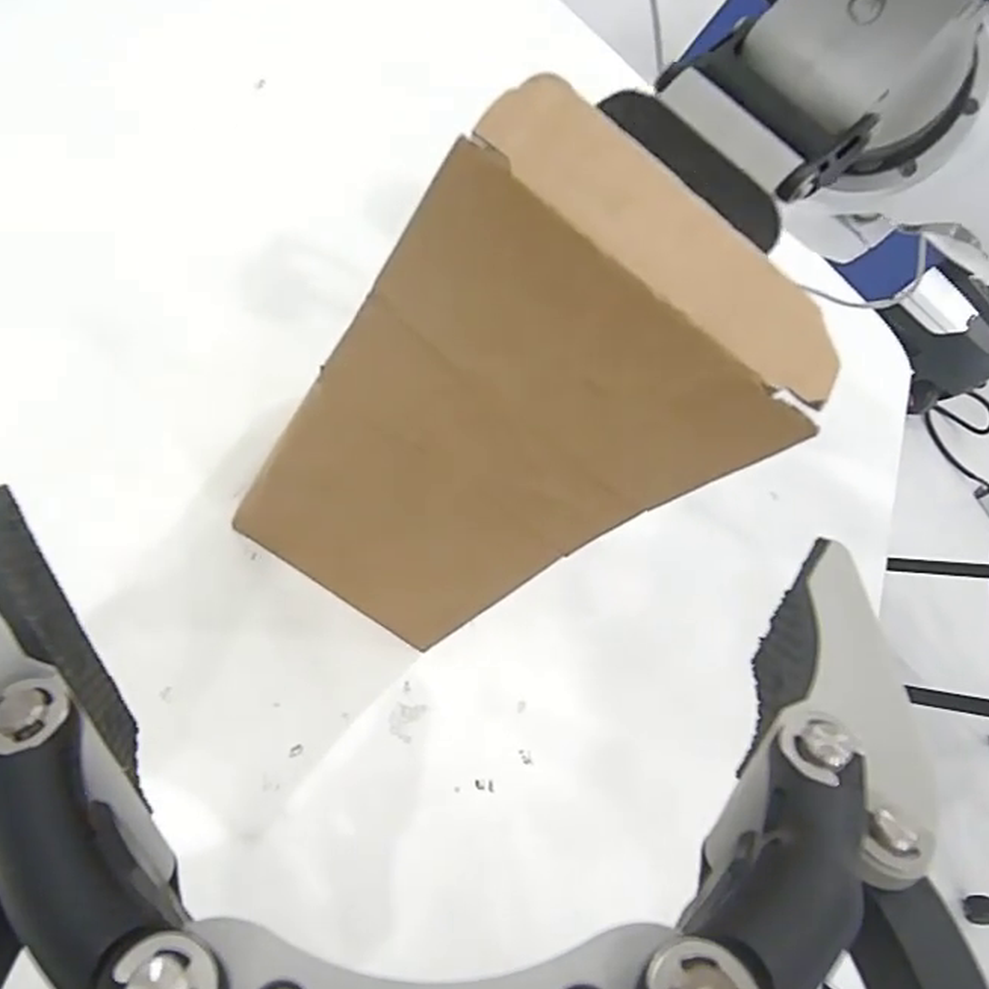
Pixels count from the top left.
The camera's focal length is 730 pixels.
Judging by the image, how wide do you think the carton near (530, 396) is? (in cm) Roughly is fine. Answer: About 8 centimetres
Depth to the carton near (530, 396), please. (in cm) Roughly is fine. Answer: About 15 centimetres
